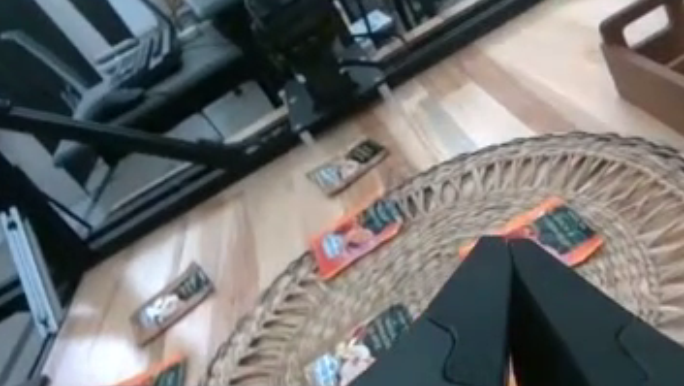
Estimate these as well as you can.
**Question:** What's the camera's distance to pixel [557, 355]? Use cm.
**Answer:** Somewhere near 7.2 cm.

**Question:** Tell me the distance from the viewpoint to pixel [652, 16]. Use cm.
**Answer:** Estimated at 51.0 cm.

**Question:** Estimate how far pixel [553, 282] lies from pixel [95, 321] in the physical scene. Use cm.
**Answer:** It's about 64.8 cm.

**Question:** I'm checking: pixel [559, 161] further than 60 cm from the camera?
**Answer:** No.

